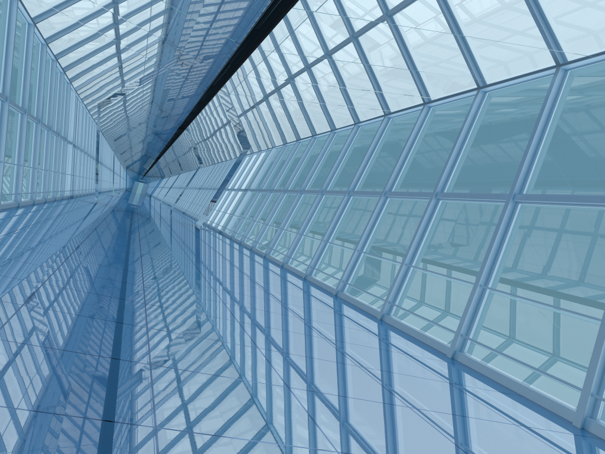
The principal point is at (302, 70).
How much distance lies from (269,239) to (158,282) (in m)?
25.0

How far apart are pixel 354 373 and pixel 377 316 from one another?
14.0ft

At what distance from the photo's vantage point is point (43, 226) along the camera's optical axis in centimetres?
955

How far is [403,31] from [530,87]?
154 feet

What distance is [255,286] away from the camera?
8508 millimetres

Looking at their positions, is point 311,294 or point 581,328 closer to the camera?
point 311,294

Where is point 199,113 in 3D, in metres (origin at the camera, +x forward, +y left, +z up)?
(14.90, 3.07, -1.26)

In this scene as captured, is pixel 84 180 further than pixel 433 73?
Yes

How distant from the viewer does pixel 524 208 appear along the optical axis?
44322mm

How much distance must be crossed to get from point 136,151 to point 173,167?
12799 mm

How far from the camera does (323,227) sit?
30.5 metres

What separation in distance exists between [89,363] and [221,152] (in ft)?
86.7

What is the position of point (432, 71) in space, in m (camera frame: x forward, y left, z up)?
(8.76, -2.28, -0.01)

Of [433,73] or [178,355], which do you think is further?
[433,73]

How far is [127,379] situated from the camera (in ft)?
9.99

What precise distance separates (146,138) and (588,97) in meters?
43.6

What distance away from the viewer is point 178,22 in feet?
26.8

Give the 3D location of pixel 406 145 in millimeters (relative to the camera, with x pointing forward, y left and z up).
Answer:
(11291, -2354, -1685)

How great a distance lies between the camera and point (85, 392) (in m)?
2.71

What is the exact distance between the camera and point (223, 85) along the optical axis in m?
10.9

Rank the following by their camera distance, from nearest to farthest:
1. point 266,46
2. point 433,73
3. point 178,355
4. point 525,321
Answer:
point 178,355
point 266,46
point 433,73
point 525,321

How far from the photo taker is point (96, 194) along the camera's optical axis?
22781 millimetres

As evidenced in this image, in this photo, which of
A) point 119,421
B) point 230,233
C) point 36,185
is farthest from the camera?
point 230,233
